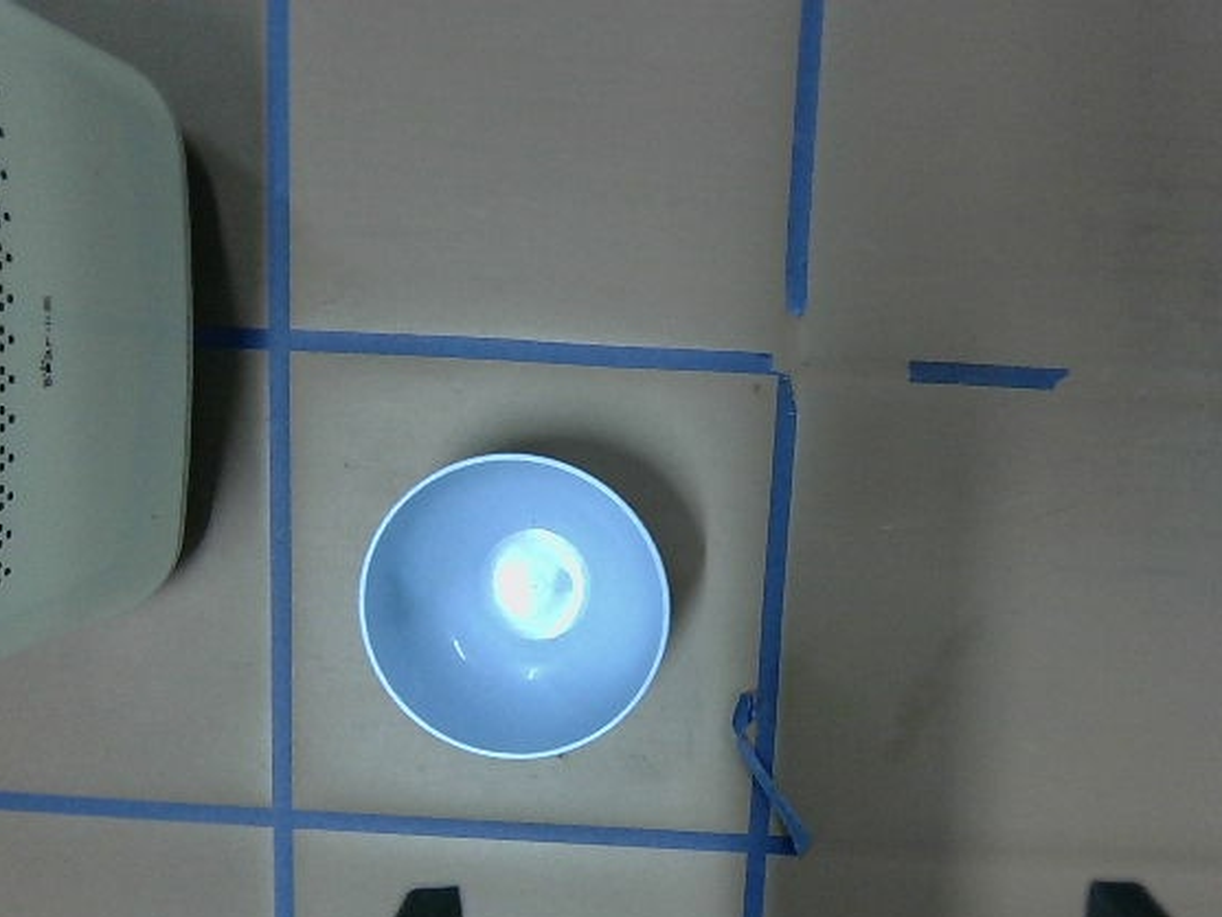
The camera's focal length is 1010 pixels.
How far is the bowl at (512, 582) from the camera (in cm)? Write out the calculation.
Physical size ≈ 13.6 cm
Edge pixels: (360, 606), (670, 606)
Size in pixels = 670 - 360 = 310 px
Distance = focal length × physical size / size in pixels = 1010 × 13.6 / 310 = 44.3 cm
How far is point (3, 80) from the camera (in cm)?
34.1
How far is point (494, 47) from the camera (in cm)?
45.4
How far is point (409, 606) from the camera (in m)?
0.46
